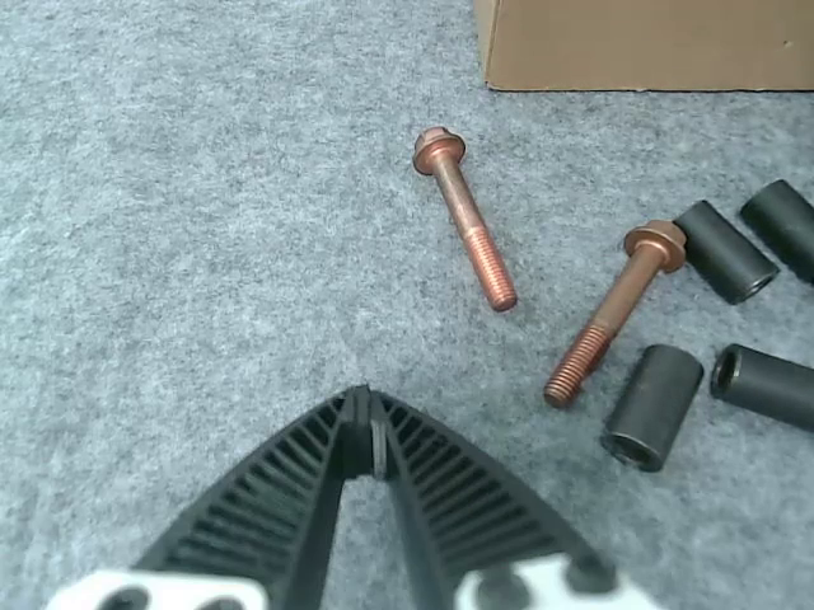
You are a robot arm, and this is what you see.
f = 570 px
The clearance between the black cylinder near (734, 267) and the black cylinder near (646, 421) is 33 mm.
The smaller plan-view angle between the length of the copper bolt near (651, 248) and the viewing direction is 31 deg.
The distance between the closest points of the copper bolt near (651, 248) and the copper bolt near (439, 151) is 22 mm.
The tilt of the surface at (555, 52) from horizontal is 89 deg.
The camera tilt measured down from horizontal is 60 deg.
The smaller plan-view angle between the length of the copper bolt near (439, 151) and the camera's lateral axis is 77 deg.
